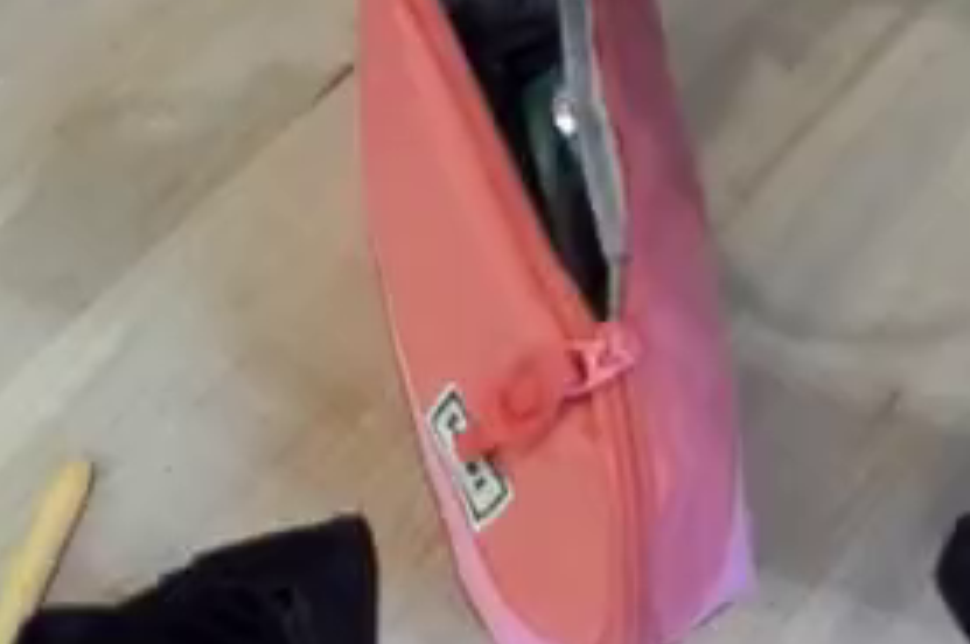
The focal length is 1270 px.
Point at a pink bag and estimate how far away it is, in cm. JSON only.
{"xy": [534, 180], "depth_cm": 33.8}
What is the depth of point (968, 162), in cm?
42.1
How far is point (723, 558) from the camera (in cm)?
34.0
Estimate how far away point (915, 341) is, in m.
0.397
